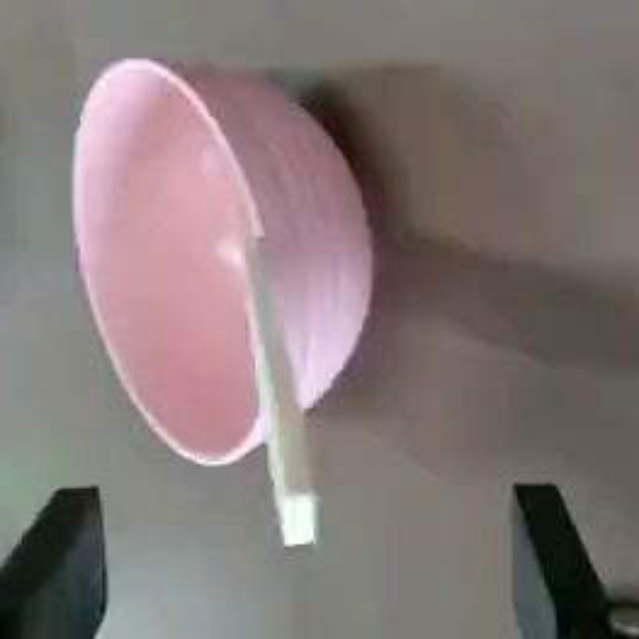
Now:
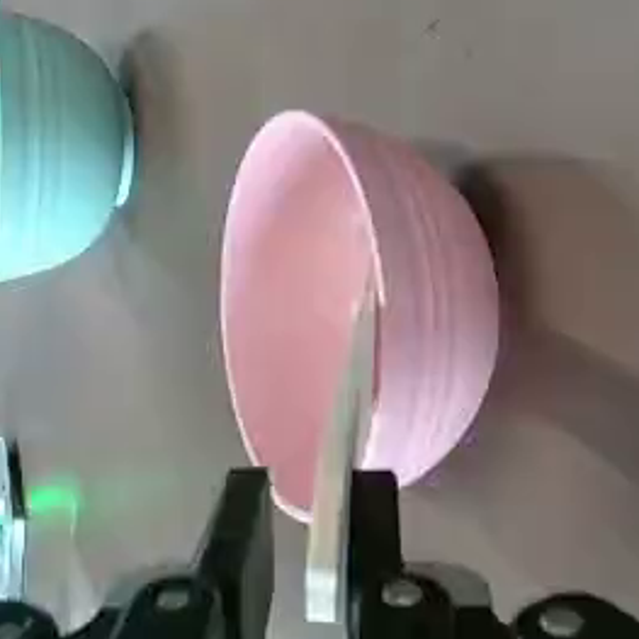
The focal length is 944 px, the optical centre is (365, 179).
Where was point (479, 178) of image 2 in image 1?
[330, 100]
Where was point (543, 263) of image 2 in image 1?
[405, 171]
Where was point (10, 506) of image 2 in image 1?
out of view
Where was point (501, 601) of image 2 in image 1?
[415, 497]
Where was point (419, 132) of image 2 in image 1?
[257, 63]
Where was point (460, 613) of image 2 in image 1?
on the gripper
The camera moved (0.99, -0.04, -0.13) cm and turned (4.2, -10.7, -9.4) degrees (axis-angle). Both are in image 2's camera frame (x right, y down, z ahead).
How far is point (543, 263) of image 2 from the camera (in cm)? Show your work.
Match in image 1: (405, 171)
Lens distortion: small
Without the rotation = (405, 171) rotated by (-4.2, 10.7, 9.4) degrees = (580, 262)
Parallax in x = 580 - 543 = 37 px
Pixels from centre = 580 - 365 = 215 px
Depth = (focal length * move right - pixels from centre * move ahead) / parallax = (944 * 0.99 - 215 * (-0.13)) / 37 = (934.56 - (-27.95)) / 37 = 962.51 / 37 = 26.0 cm
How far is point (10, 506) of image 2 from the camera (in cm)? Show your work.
Match in image 1: out of view, so can't triangulate
Depth: about 115.8 cm
